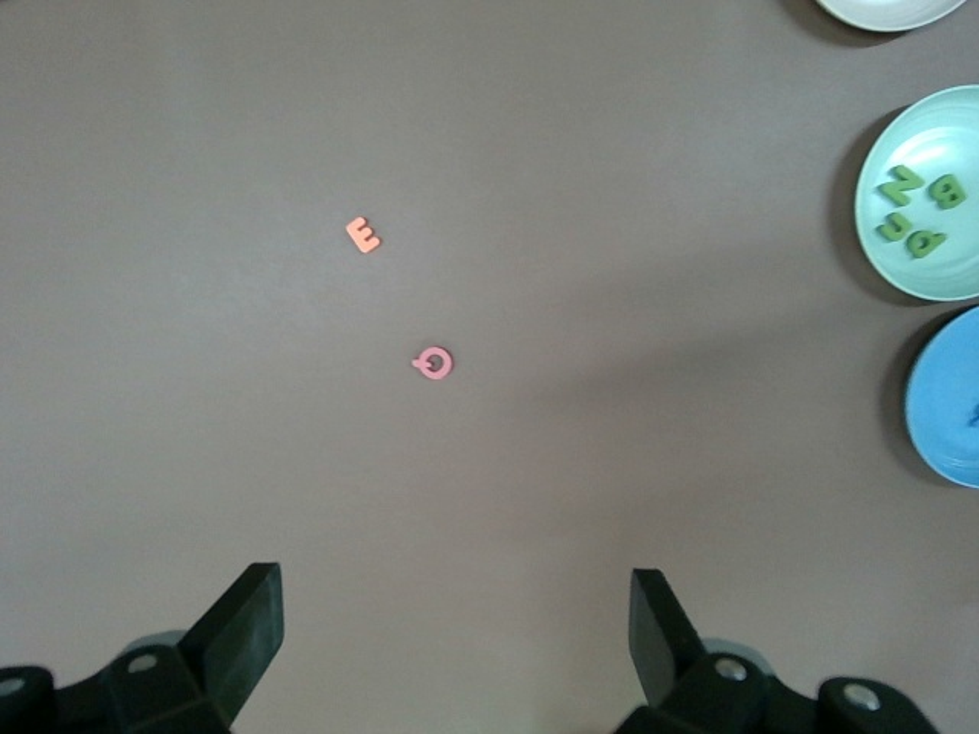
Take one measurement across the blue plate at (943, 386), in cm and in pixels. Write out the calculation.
Actual size ≈ 15.2 cm
Edge pixels: (942, 329), (942, 474)
Apparent size = 474 - 329 = 145 px
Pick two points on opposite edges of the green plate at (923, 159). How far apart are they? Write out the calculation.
Actual size ≈ 17.9 cm
Edge pixels: (917, 103), (917, 295)
Apparent size = 295 - 103 = 192 px
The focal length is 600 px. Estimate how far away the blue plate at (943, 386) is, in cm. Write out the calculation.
Distance = focal length × actual size / apparent size = 600 × 15.2 / 145 = 62.9 cm
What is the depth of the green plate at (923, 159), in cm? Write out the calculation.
Distance = focal length × actual size / apparent size = 600 × 17.9 / 192 = 55.9 cm
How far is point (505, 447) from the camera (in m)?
0.622
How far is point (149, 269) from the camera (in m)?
0.585
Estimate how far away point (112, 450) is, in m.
0.617
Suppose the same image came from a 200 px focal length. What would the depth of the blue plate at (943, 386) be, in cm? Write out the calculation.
Distance = focal length × actual size / apparent size = 200 × 15.2 / 145 = 21.0 cm
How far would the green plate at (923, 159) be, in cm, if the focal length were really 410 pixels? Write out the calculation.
Distance = focal length × actual size / apparent size = 410 × 17.9 / 192 = 38.2 cm
